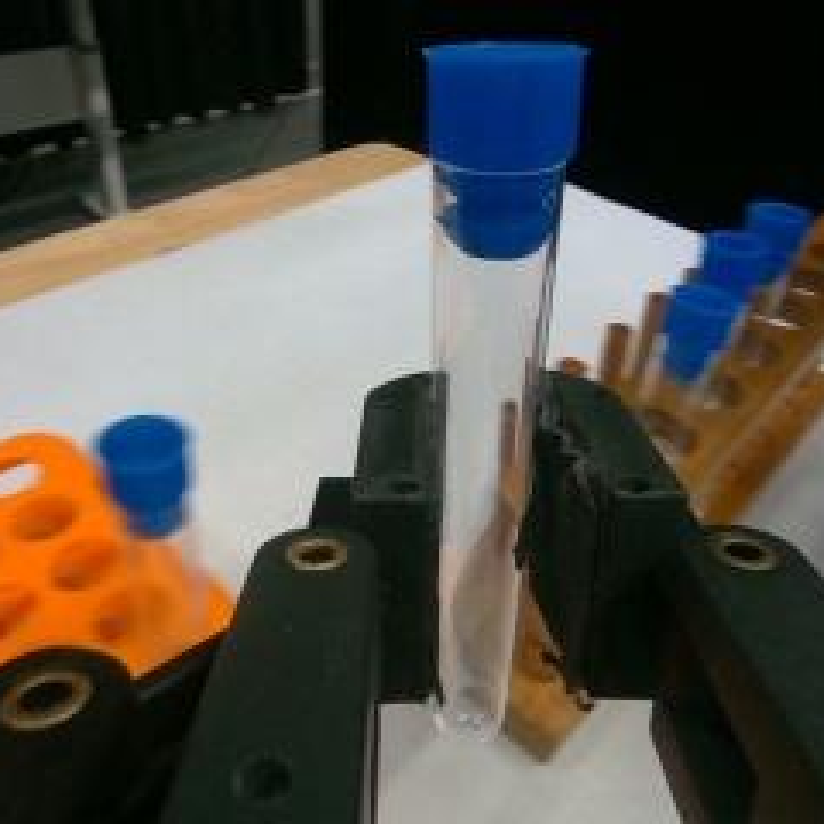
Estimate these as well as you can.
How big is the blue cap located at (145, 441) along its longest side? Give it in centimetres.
2 cm
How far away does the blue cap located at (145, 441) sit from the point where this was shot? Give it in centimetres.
13 cm
